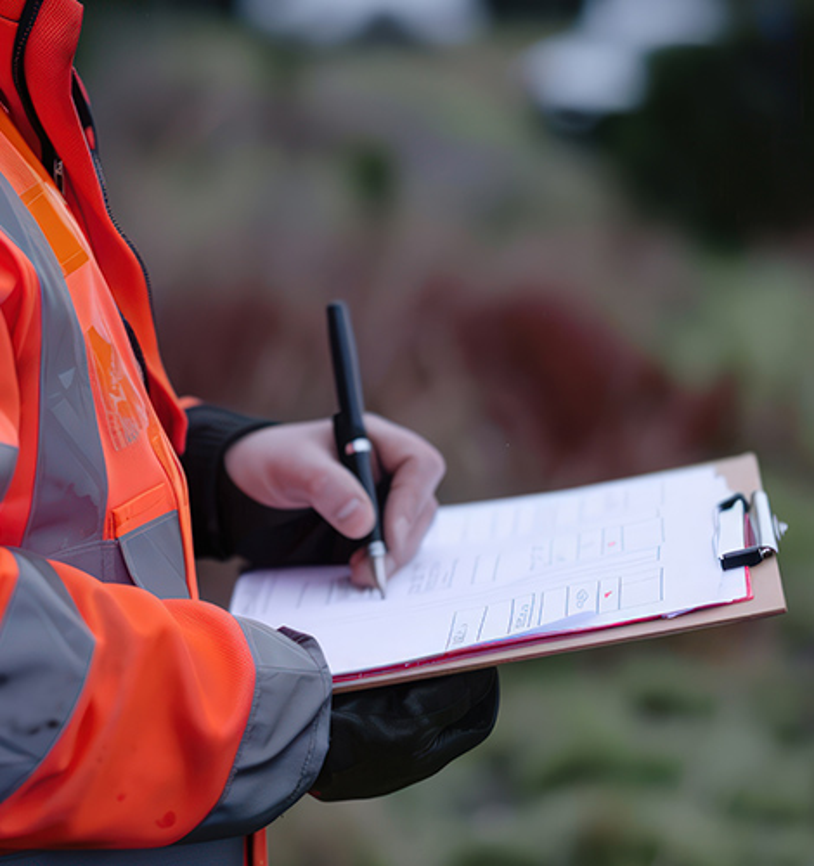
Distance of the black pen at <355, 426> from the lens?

0.682 m.

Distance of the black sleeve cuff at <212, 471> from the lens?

0.707 m.

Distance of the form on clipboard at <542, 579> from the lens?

0.585 m.

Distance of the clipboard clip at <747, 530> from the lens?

0.581 m.

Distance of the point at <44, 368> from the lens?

0.503 m.

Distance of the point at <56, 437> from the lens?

0.509 m.

